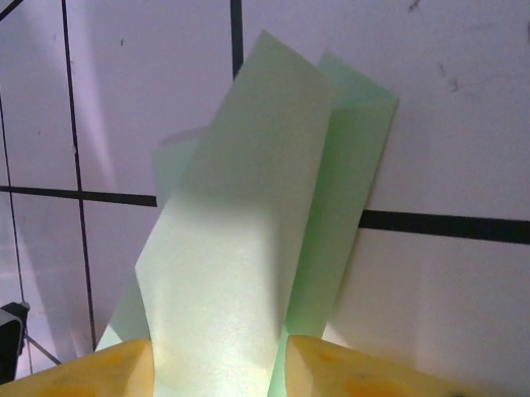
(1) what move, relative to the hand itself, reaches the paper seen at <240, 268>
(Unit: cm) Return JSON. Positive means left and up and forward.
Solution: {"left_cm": 0, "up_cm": 2, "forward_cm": 0}
